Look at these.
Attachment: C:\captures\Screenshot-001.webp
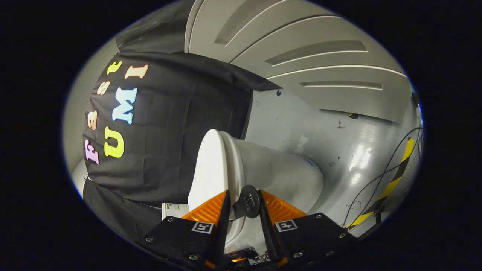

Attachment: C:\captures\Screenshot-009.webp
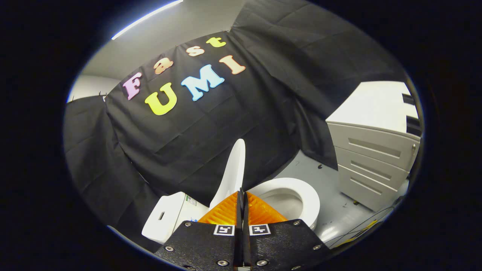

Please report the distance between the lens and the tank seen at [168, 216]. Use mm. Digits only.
319

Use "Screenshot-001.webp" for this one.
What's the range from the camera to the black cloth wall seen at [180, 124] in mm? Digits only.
974

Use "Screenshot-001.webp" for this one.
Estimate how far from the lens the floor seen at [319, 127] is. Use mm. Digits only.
542

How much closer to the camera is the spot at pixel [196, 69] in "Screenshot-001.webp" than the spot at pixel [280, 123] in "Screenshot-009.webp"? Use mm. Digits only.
377

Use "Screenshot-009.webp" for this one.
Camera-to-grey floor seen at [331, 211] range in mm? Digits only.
514

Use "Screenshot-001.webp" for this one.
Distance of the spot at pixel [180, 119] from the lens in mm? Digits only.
965

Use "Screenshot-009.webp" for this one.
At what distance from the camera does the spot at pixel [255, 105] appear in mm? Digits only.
1180

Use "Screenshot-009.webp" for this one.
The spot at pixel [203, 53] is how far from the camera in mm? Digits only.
994

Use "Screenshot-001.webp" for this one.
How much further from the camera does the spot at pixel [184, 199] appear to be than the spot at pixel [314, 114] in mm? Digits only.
465

